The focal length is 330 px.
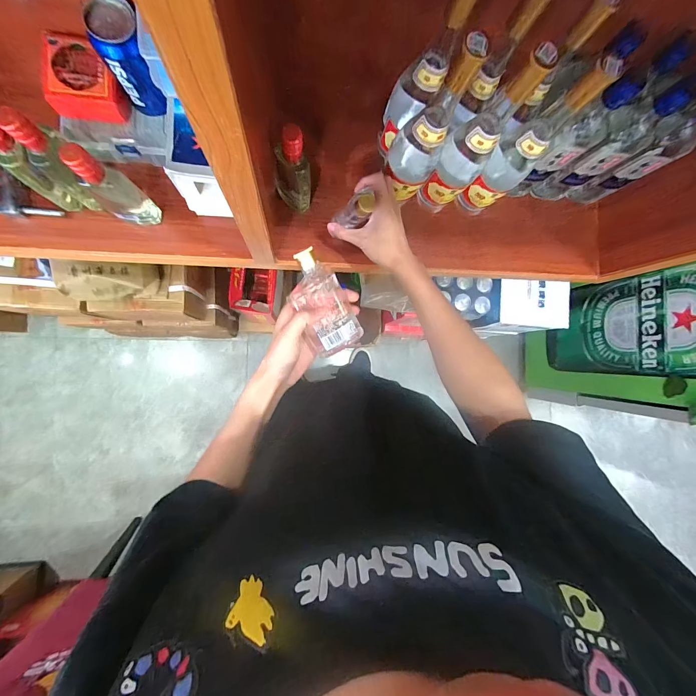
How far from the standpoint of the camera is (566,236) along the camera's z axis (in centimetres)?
61.2

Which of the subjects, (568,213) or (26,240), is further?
(568,213)

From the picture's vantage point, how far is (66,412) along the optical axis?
143.5 cm

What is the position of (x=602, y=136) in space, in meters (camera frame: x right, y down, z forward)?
(0.357, -0.296, 0.460)

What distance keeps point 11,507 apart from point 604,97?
89.91 inches

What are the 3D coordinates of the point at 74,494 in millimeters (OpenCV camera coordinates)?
(-1227, 659, 1469)

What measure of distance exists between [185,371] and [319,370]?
0.64 meters

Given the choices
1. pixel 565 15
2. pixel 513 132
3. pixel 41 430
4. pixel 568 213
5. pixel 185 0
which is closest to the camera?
pixel 185 0

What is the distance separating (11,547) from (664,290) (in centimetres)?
273.9

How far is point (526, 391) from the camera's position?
175.4 centimetres

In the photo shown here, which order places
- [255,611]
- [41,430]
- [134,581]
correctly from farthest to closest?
[41,430] > [134,581] > [255,611]

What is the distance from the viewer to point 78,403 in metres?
1.44

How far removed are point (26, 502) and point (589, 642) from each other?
6.765 ft

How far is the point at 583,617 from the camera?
17.1cm

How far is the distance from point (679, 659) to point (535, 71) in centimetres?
47.1

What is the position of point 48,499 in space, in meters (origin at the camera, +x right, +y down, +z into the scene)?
(-1.329, 0.674, 1.453)

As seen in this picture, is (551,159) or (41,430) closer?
(551,159)

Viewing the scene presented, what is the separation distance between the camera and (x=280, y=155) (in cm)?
44.9

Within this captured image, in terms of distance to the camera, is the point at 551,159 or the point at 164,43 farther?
the point at 551,159

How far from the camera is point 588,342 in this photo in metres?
1.34

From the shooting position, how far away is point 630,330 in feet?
3.83

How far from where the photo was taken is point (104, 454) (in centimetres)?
144.2

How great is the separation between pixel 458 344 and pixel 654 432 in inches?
86.12
